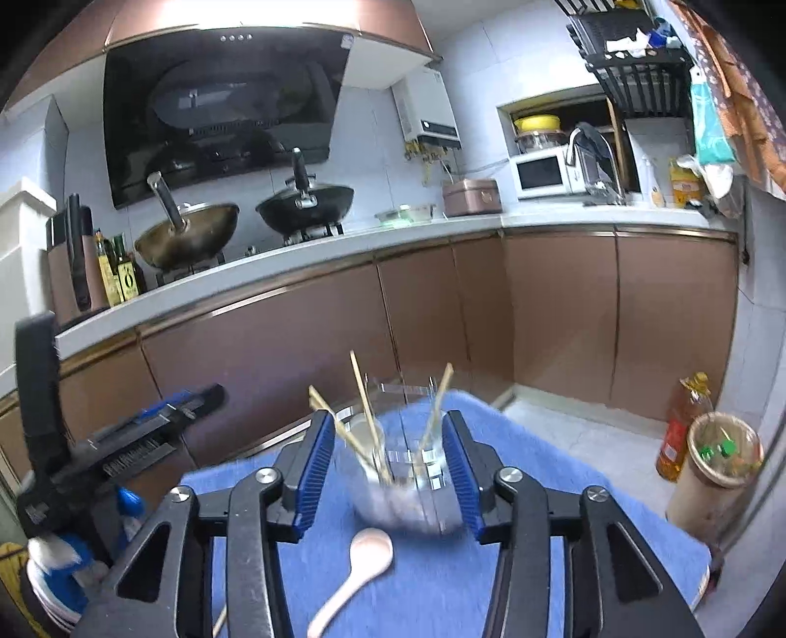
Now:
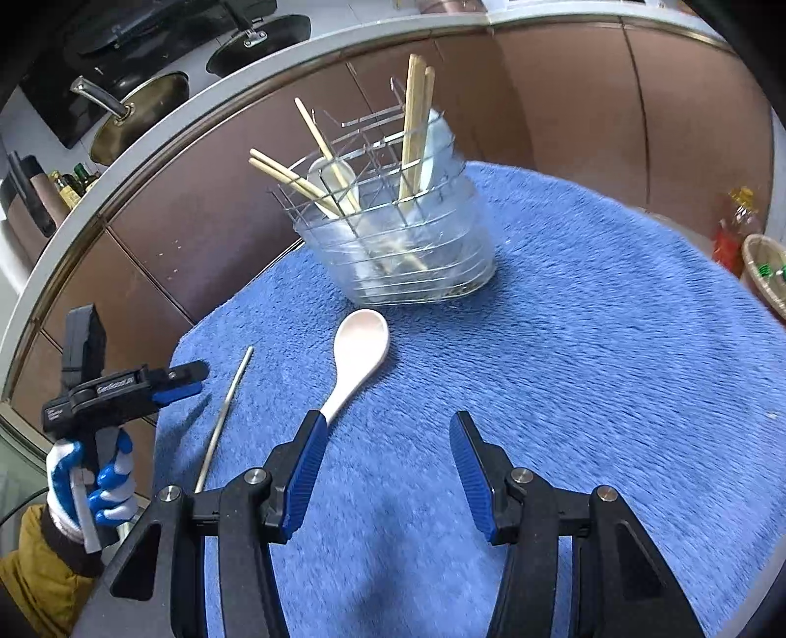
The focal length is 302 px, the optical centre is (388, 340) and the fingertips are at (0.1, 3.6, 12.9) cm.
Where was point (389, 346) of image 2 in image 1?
[392, 558]
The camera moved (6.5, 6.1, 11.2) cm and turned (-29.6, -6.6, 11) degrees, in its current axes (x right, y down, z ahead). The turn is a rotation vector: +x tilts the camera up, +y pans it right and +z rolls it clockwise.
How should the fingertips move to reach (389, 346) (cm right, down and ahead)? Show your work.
Match in image 1: (392, 558)
Lens distortion: too large to triangulate
Depth: about 22.7 cm
Right of the camera = (x - centre x) * depth / focal length = (389 - 388) * 22.7 / 302 = 0.1 cm
Down from the camera = (y - centre y) * depth / focal length = (346 - 340) * 22.7 / 302 = 0.5 cm
From the fingertips = (right, down, depth) - fingertips = (0.1, 0.5, 22.7) - (0.1, 3.6, 12.9) = (0.0, -3.1, 9.8) cm
Between the fingers? no
